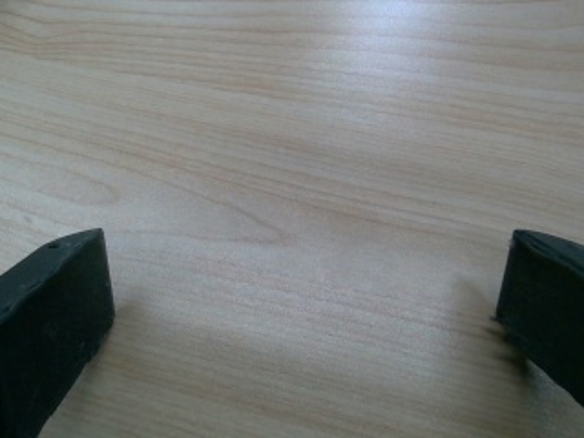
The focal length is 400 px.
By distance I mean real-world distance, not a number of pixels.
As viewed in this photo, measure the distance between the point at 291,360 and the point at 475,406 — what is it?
0.041 m

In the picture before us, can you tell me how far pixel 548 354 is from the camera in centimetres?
7.6

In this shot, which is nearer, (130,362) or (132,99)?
(130,362)

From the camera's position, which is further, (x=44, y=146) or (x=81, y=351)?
(x=44, y=146)

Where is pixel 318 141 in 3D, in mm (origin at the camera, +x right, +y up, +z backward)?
(8, 24, -123)

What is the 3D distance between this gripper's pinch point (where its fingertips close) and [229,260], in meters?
0.022

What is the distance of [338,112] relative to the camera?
0.129m

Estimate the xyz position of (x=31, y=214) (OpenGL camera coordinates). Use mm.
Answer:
(-72, 1, -106)

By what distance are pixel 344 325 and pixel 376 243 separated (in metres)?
0.024

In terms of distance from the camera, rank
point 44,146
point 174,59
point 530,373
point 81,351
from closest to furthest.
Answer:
point 81,351
point 530,373
point 44,146
point 174,59

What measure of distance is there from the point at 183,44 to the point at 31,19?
0.062m

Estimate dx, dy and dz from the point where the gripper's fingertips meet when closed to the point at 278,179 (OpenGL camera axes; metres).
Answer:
(-0.007, 0.020, -0.003)

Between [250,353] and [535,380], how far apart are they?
2.56 inches

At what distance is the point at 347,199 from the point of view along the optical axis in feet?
0.371

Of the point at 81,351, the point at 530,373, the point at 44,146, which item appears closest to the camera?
the point at 81,351

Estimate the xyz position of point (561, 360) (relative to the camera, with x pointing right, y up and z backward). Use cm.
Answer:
(4.9, -2.6, -7.4)

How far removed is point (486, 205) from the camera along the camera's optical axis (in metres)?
0.114

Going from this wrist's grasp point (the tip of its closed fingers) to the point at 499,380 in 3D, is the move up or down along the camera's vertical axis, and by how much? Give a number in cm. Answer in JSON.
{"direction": "down", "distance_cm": 2.8}

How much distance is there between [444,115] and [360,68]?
33 millimetres

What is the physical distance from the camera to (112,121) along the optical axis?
123 millimetres

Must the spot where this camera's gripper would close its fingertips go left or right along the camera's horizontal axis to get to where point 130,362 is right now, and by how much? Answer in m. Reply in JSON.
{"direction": "left", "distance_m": 0.040}

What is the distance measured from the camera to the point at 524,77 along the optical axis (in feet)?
0.462

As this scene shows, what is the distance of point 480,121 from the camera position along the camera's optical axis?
0.426 ft

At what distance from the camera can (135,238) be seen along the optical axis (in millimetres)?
104

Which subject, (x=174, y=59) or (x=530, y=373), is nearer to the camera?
(x=530, y=373)

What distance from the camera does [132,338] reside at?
0.299 feet
